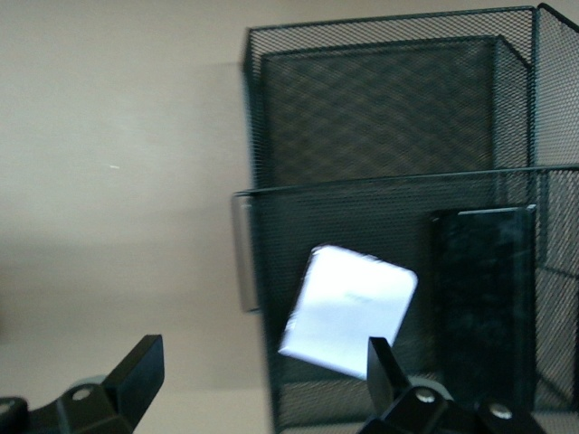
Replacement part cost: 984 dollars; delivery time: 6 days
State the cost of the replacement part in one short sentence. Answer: The replacement part costs 984 dollars.
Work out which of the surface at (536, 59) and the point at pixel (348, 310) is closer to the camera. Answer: point at pixel (348, 310)
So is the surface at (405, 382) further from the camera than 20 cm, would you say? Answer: no
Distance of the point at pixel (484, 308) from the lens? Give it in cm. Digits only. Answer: 24.8
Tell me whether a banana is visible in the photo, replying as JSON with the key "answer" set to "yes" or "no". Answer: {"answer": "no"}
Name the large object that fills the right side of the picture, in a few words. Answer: A dark wire mesh organizer
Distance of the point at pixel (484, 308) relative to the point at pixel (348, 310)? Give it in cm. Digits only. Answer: 9.8
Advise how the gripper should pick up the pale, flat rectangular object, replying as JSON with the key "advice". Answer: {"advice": "Grip it gently by opposite edges and lift it slowly, keeping clear of the wire around it."}
